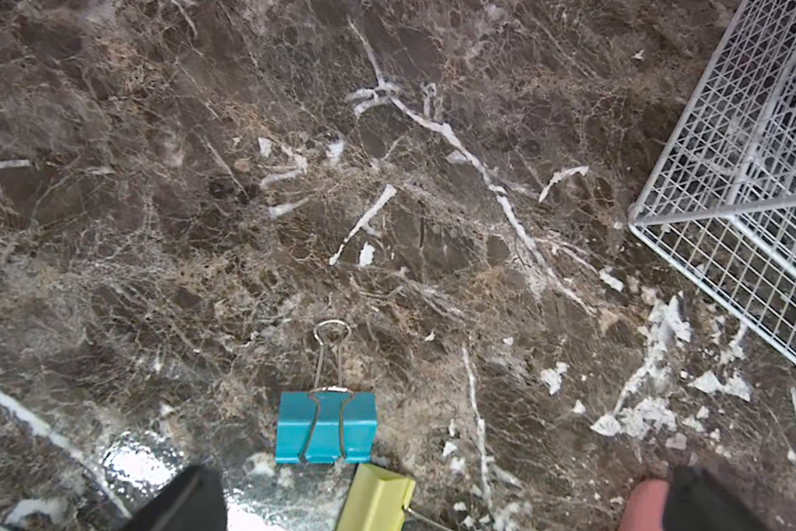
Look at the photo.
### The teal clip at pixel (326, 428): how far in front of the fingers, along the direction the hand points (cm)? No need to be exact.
12 cm.

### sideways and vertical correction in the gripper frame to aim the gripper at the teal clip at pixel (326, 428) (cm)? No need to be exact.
6 cm to the left; 13 cm down.

